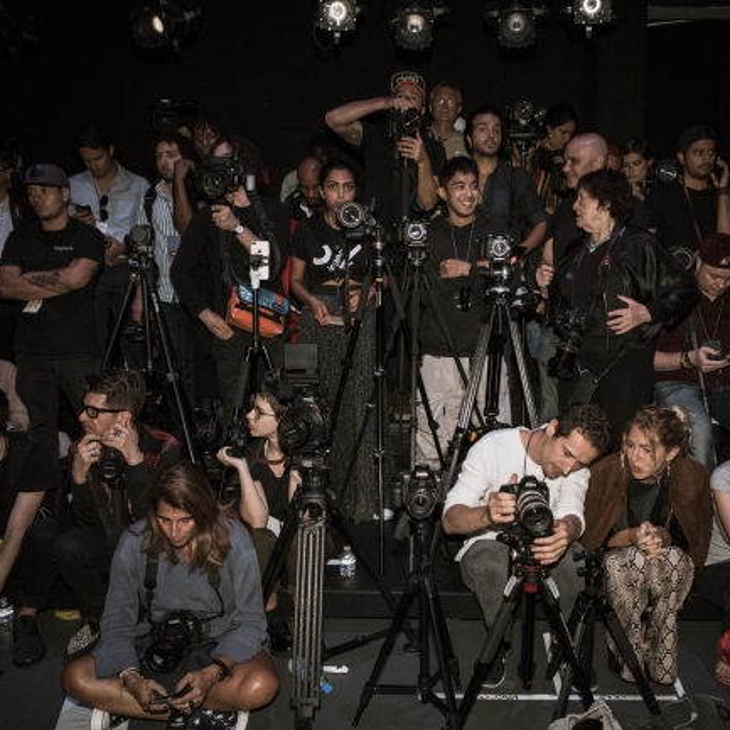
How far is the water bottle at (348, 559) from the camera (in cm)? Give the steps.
Endpoints: (347, 545), (347, 577)
True size ~ 15.7 cm
Apparent size = 577 - 545 = 32 px
Focal length ~ 850 px
Depth = focal length * true size / apparent size = 850 * 15.7 / 32 = 417.0 cm
